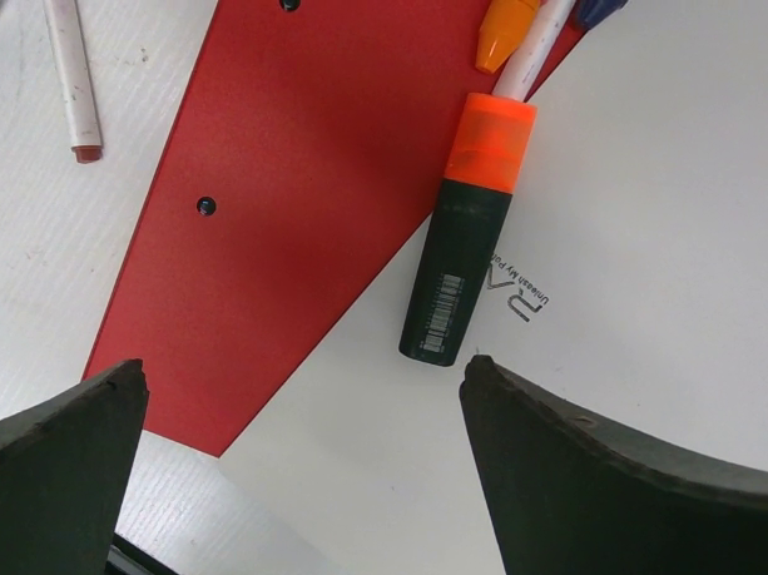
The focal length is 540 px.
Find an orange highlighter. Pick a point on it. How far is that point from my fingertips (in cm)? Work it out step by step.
Where the fingertips would meet: pixel (303, 370), depth ~ 14.9 cm
Orange highlighter: pixel (496, 119), depth ~ 19.7 cm
Ahead = object depth - fingertip depth = 19.7 - 14.9 = 4.8 cm
Right of the fingertips ~ 7.0 cm
Down from the fingertips ~ -8.6 cm
Total distance = sqrt(ahead**2 + right**2 + down**2) = sqrt(4.8**2 + 7.0**2 + (-8.6)**2) = 12.1 cm
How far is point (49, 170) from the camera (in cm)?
24.9
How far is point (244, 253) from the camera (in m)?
0.23
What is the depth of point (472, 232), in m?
0.20
